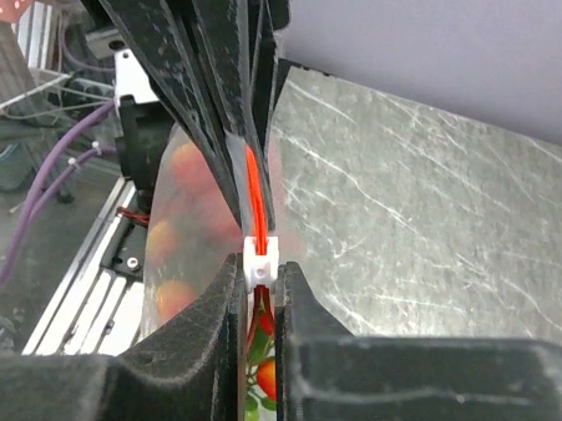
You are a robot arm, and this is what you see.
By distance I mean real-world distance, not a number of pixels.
**Question:** How far is point (19, 277) to point (277, 293)?
**Answer:** 133.4 centimeters

**Question:** Say the depth of point (318, 118).
**Answer:** 62.5 centimeters

**Question:** Camera distance of point (109, 287)?
**Answer:** 47.7 centimeters

